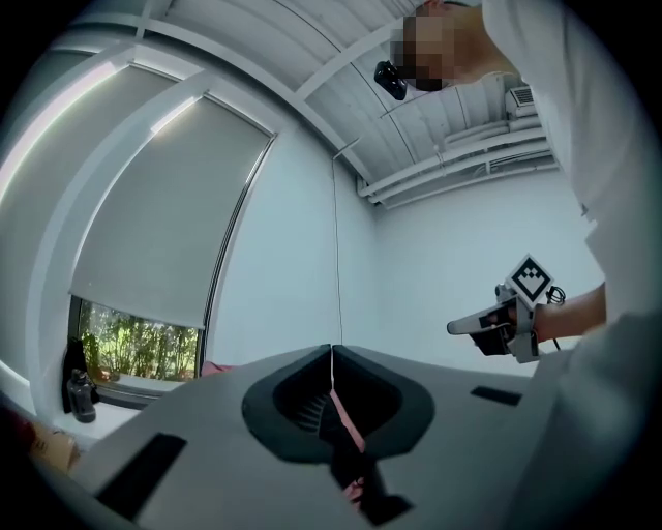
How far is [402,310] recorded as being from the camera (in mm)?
1494

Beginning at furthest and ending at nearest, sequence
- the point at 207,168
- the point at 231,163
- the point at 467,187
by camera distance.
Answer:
the point at 467,187 > the point at 231,163 > the point at 207,168

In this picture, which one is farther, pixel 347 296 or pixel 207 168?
pixel 347 296

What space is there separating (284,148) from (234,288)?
3.525 feet

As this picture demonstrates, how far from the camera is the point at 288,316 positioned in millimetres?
819

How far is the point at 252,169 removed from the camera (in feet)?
3.288

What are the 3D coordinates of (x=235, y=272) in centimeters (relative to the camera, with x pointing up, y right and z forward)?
(-3.4, -42.6, 64.9)

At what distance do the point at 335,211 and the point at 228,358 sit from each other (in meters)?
1.299

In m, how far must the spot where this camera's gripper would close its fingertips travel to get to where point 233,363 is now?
0.717

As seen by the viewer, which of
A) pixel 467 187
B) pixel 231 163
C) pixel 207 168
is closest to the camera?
pixel 207 168

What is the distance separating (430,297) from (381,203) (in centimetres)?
141.9

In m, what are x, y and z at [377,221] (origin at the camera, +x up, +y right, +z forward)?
(0.607, 0.656, 2.037)

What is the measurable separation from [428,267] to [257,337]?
1608 millimetres

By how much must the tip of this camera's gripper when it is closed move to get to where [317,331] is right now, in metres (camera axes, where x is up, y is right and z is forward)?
(-0.372, -0.084, 0.841)

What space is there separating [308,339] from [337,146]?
1774mm

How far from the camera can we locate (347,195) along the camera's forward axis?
1.579 m

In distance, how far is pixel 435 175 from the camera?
4.342 ft

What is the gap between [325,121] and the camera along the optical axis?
116.3cm

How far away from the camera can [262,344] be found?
67.7 centimetres

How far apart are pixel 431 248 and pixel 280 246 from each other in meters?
1.493

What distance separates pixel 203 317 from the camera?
65.6 centimetres

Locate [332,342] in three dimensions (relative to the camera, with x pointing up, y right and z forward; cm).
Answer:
(-54.1, 2.6, 103.3)

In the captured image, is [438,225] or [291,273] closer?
[291,273]

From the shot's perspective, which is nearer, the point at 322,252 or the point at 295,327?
the point at 295,327

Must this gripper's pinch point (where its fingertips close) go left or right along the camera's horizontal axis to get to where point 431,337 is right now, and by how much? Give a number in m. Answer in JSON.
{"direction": "right", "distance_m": 0.953}

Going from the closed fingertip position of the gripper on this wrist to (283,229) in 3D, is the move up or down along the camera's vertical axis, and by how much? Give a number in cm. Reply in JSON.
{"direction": "up", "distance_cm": 27.0}

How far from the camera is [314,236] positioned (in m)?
1.097
